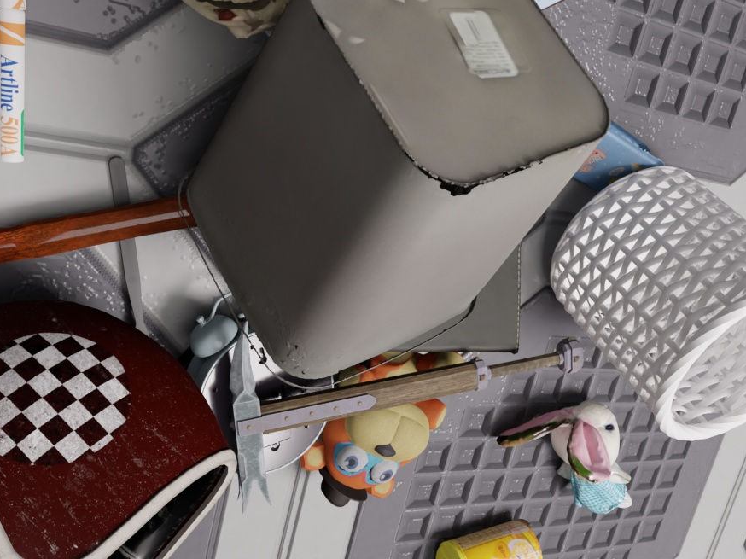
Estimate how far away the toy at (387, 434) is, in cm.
71.5
